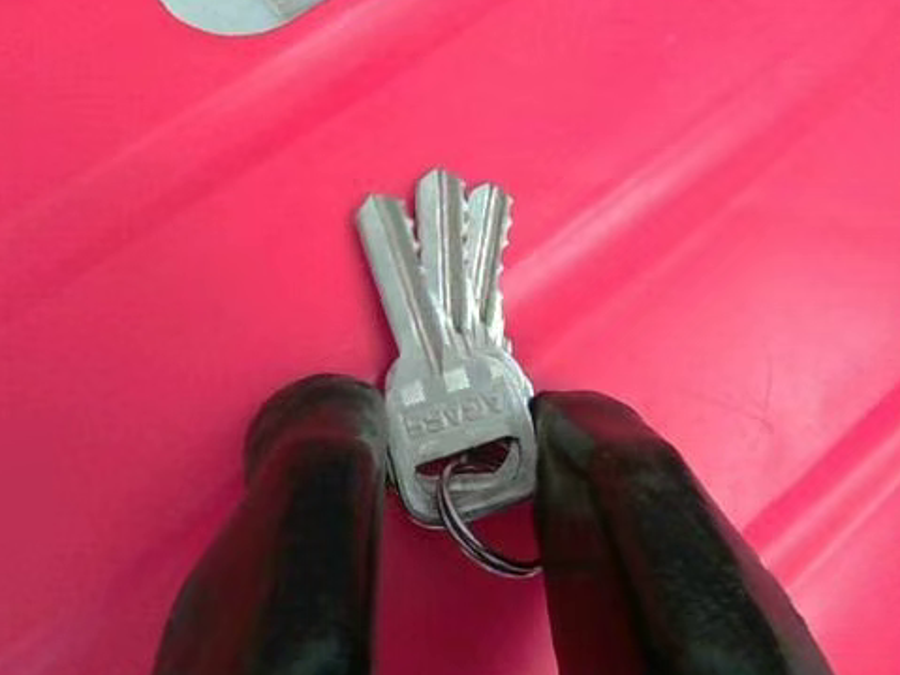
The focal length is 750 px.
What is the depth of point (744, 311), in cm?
11.6
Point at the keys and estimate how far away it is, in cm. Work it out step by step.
Pixel: (450, 341)
Opposite edges: (428, 174), (476, 518)
Span in pixels = √((476 − 428)² + (518 − 174)²) = 347 px
Actual span ≈ 4.9 cm
Depth = focal length × actual span / span in pixels = 750 × 4.9 / 347 = 10.6 cm
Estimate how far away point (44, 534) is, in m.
0.096
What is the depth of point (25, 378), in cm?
10.0
